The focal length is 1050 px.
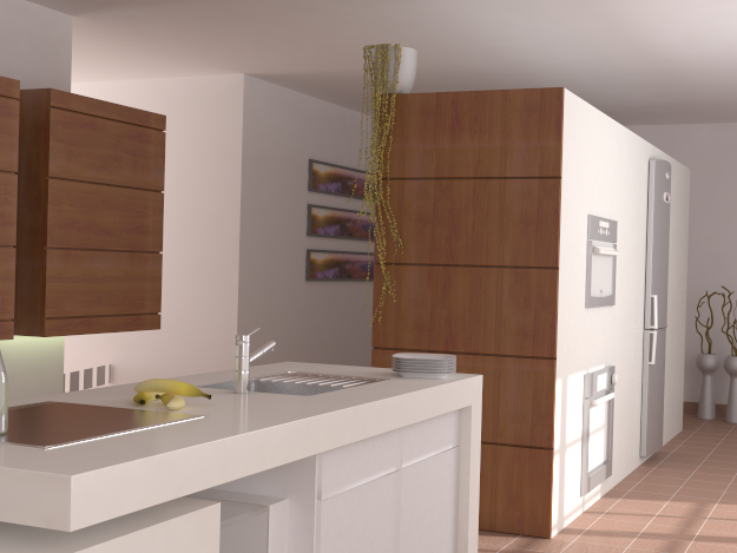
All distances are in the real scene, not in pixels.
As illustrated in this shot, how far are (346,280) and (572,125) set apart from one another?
167 inches

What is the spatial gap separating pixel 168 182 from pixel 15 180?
8.73 feet

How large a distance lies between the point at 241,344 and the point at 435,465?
2.80ft

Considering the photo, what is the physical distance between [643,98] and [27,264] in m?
4.65

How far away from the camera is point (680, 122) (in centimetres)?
879

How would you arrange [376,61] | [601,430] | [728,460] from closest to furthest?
[376,61] → [601,430] → [728,460]

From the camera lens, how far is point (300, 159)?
8043 mm

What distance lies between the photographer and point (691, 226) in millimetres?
8875

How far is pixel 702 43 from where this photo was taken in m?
5.79

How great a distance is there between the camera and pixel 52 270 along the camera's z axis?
5.17 m

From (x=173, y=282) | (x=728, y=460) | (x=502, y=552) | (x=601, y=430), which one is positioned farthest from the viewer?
(x=173, y=282)

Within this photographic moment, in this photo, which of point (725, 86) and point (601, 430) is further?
point (725, 86)

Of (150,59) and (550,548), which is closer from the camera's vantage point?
(550,548)

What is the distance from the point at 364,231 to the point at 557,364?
4621 mm

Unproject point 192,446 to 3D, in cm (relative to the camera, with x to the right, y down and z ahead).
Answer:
(-36, 35, 220)

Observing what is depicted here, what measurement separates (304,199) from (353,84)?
3.43ft

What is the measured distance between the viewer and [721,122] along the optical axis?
871 centimetres

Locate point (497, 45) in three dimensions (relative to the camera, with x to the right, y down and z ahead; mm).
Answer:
(751, -1350, 6073)

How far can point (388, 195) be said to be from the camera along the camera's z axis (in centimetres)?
493

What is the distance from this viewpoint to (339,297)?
8.69 m

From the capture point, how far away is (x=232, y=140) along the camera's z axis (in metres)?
7.35

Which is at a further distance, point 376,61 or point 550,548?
point 376,61

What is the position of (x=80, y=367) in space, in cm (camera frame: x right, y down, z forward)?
(-213, 67, 792)
